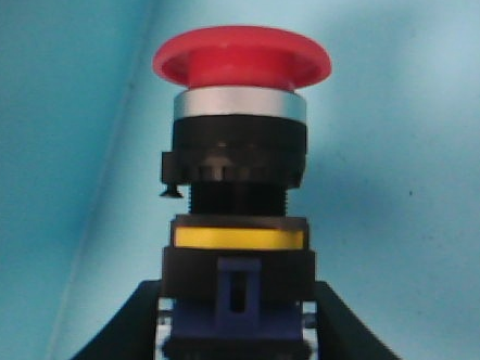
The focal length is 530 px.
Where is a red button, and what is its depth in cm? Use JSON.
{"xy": [240, 56], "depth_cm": 11.0}
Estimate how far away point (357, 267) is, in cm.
17.5
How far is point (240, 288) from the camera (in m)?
0.099
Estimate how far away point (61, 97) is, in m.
0.173
